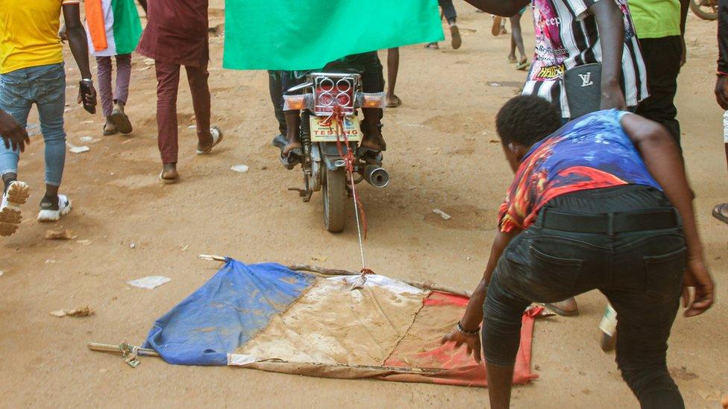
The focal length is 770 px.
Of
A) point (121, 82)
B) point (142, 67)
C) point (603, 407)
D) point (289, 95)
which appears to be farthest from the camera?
point (142, 67)

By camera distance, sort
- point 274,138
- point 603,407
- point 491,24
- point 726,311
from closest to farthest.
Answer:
point 603,407
point 726,311
point 274,138
point 491,24

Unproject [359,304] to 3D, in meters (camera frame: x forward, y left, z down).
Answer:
(4.02, 0.03, 0.52)

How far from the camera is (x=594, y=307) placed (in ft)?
13.1

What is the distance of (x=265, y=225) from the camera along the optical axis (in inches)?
211

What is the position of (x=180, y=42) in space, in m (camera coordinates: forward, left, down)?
(6.23, 1.50, -1.32)

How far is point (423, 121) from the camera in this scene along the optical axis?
7.88 m

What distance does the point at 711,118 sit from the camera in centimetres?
758

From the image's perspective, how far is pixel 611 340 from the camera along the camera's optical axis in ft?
11.6

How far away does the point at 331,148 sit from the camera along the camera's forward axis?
195 inches

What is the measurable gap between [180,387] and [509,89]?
6.89 m

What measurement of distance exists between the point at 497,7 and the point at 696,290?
6.31 ft

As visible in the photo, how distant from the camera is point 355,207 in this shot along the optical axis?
500cm

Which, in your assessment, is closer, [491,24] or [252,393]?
[252,393]

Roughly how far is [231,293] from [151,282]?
0.63 m

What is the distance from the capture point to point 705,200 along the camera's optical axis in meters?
5.52

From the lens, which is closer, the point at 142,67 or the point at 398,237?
the point at 398,237

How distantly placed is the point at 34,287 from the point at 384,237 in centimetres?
217

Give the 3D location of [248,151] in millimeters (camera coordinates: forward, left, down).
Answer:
(7141, 1074, -494)

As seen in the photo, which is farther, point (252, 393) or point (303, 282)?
point (303, 282)

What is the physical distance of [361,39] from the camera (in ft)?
16.6

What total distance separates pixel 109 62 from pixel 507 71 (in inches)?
206

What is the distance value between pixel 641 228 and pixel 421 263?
8.41 feet
